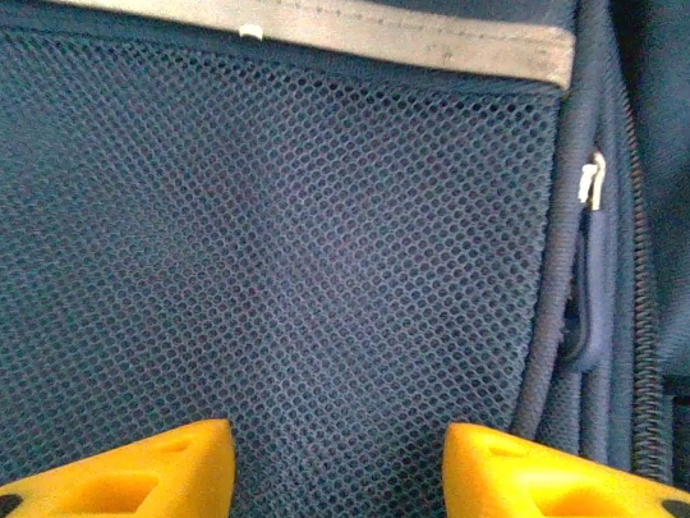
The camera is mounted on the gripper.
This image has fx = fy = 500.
The surface at (8, 370) from the surface at (12, 455), distance?
19 mm or so.
what's the real distance the surface at (221, 204) to the surface at (266, 188)
Approximately 11 mm.
Quick one: depth of the surface at (266, 188)?
It's 109 mm away.
Camera distance of the surface at (8, 370)?
Roughly 113 mm from the viewpoint.
Estimate the distance from the camera to the surface at (102, 307).
Around 112 mm.
